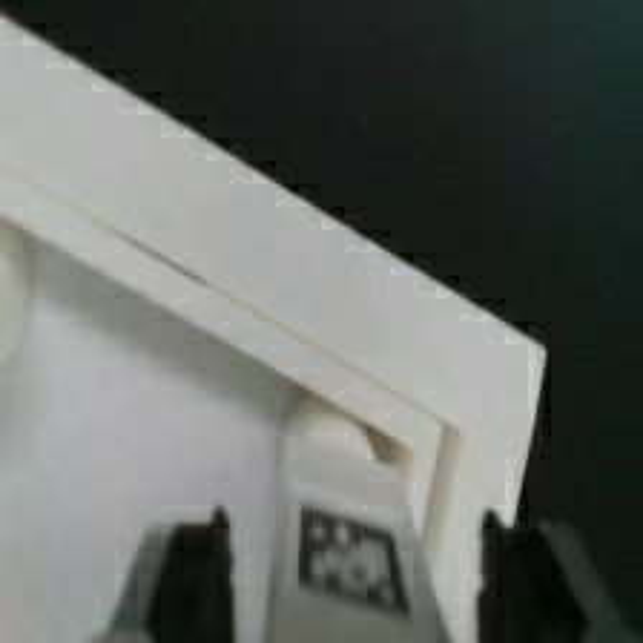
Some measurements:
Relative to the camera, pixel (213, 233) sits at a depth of 118 millimeters.
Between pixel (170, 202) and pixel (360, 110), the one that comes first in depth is pixel (170, 202).
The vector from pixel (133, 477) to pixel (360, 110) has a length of 100 millimeters.
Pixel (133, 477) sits 148 millimeters from the camera.
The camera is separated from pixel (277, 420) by 151 millimeters.
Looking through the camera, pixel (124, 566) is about 150 millimeters away.
